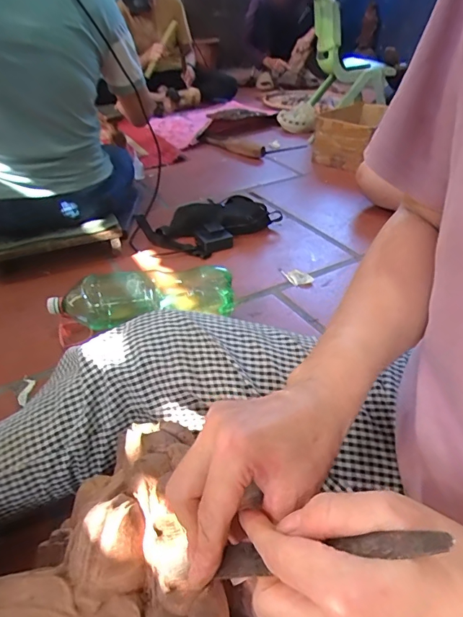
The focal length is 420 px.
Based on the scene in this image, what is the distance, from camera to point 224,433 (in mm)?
244

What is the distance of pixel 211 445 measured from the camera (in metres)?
0.248

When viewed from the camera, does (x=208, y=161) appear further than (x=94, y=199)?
Yes

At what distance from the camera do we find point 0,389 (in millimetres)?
674

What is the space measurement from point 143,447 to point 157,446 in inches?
0.47

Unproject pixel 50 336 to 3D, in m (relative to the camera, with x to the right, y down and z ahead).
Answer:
(-0.330, 0.052, 0.775)

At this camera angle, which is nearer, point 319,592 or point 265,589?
point 319,592

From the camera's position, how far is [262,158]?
1.642m

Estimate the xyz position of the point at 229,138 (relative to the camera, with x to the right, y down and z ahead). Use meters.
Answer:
(-0.008, -0.710, 1.774)

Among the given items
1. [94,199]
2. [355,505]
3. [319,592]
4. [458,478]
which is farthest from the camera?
[94,199]

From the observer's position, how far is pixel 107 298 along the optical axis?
2.578 feet

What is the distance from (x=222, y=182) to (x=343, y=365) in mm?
1193

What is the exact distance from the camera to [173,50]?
2398 millimetres

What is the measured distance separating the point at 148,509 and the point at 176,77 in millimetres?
2477

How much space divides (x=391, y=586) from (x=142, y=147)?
176.1 cm

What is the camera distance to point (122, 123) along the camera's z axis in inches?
60.50

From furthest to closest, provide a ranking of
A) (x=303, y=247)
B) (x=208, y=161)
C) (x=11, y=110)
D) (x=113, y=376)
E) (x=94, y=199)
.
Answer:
(x=208, y=161) → (x=303, y=247) → (x=94, y=199) → (x=11, y=110) → (x=113, y=376)

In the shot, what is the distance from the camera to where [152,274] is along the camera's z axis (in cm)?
79.8

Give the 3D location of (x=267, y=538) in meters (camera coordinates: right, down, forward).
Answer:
(0.019, 0.118, 0.218)

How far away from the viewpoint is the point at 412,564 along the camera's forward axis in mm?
181

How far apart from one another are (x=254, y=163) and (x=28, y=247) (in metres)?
0.964

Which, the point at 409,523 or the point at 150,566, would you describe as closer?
the point at 409,523

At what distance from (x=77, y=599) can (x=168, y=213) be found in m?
1.046
